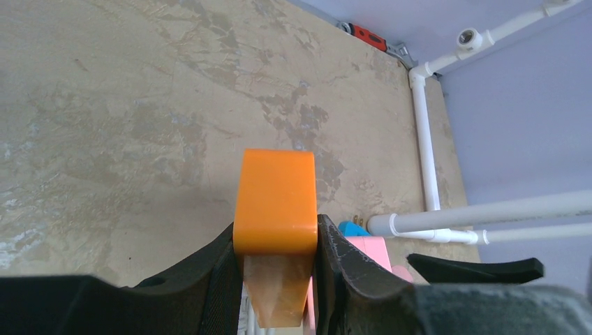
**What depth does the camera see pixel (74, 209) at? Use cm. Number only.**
23.3

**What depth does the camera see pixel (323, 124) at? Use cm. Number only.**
45.9

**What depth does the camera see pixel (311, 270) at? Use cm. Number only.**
12.6

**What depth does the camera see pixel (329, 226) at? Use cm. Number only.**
13.1

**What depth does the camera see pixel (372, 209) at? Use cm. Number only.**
49.4

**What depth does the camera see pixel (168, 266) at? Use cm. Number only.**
27.0

